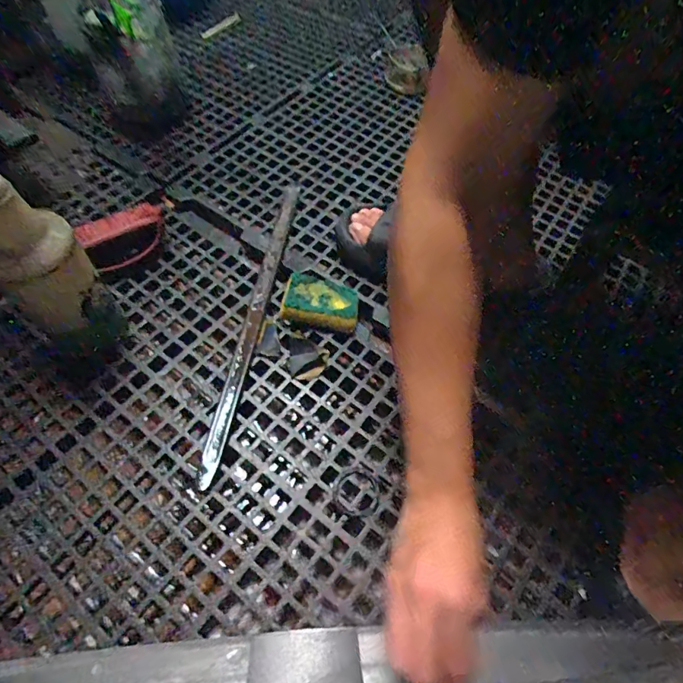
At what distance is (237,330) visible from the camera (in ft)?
1.863

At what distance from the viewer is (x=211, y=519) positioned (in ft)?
1.488

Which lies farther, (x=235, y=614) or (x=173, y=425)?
(x=173, y=425)

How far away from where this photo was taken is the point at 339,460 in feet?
1.611

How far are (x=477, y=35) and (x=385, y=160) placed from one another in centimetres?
11.5

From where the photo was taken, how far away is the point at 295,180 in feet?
2.363

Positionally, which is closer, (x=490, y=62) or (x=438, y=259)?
(x=490, y=62)

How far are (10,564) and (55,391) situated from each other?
176 millimetres

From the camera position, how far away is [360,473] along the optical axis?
0.484m

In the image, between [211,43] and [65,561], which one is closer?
[65,561]

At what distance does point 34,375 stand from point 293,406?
11.54 inches

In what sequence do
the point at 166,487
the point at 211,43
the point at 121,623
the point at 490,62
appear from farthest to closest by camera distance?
the point at 211,43 → the point at 166,487 → the point at 121,623 → the point at 490,62

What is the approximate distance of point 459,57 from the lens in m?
0.290

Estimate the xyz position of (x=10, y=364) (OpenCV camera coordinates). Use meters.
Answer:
(-0.364, 0.026, 0.486)

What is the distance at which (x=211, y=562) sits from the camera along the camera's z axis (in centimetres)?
43.2

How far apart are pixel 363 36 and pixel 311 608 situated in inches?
42.09

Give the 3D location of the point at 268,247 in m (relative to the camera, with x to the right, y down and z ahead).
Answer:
(-0.105, -0.136, 0.640)

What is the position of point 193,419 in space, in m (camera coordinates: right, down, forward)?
(-0.170, 0.090, 0.508)

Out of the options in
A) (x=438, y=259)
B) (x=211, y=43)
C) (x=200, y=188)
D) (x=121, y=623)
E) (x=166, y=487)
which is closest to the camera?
(x=438, y=259)

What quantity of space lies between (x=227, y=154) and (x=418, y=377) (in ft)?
1.861

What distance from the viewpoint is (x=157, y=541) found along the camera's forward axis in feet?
1.461

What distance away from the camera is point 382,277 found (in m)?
0.638

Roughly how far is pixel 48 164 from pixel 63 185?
0.171 feet
